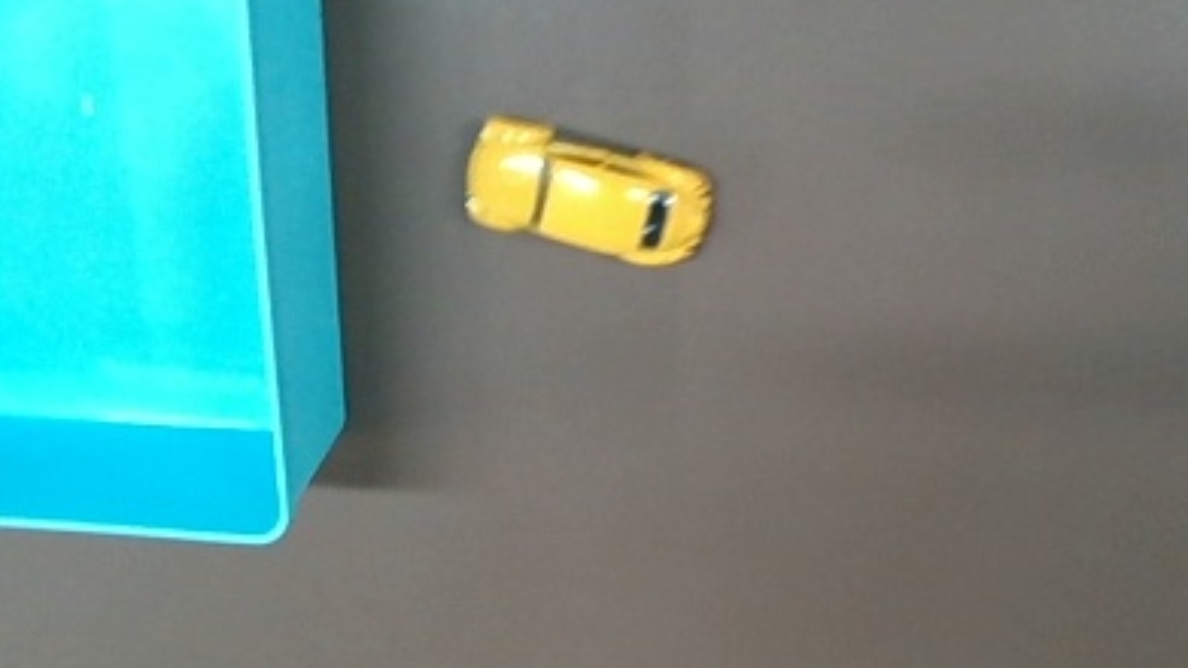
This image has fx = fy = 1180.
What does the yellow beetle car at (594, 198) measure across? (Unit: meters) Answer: 0.047 m wide.
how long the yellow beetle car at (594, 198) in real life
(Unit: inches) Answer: 4.2 in, roughly.
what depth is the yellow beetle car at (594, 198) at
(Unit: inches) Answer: Maybe 19.7 in.
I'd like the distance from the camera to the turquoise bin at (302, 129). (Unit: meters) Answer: I'd say 0.493 m.
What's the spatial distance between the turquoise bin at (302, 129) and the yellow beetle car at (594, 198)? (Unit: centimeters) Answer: My estimate is 12.5 cm.
